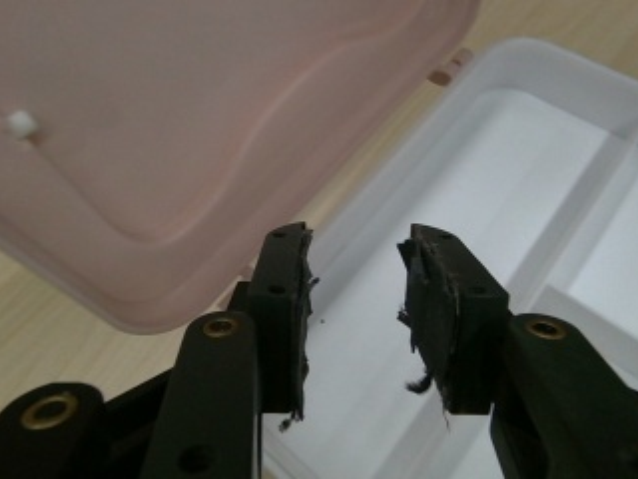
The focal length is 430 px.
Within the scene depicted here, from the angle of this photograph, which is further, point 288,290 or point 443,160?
point 443,160

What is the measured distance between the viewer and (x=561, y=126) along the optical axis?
211 millimetres

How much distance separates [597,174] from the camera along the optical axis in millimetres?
197

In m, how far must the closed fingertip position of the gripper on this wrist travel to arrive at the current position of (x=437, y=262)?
0.029

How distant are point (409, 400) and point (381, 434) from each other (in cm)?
1.6

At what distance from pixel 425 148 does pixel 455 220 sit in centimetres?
3.8

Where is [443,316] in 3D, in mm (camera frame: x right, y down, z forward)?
(23, 14, 81)

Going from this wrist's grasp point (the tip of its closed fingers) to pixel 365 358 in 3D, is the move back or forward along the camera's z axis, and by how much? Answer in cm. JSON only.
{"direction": "forward", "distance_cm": 5.7}

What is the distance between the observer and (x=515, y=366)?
67 millimetres

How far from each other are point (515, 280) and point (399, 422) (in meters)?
0.075

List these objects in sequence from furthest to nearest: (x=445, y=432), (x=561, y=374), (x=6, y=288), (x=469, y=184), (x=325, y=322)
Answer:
(x=6, y=288), (x=469, y=184), (x=325, y=322), (x=445, y=432), (x=561, y=374)

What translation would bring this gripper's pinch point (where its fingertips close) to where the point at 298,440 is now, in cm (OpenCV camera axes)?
(-1.8, 6.6, 4.5)

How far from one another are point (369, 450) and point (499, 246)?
0.100 meters

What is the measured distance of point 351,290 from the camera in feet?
0.603

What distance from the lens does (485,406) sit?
7.7cm

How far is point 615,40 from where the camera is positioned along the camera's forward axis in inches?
14.85

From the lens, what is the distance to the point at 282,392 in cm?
7.8

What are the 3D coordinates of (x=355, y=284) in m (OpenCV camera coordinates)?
(0.016, 0.019, 0.185)

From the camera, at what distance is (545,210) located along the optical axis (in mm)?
193

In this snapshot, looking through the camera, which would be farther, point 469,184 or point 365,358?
point 469,184

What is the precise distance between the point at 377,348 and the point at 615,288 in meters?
0.100

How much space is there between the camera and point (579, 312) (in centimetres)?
16.9

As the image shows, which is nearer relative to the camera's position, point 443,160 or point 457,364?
point 457,364

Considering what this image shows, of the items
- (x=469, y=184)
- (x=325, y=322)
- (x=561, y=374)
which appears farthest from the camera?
(x=469, y=184)

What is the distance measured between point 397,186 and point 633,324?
110 millimetres

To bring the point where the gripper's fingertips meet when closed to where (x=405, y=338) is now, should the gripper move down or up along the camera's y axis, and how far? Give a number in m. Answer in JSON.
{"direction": "down", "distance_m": 0.032}

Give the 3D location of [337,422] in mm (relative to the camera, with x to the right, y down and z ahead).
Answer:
(7, 68, 161)
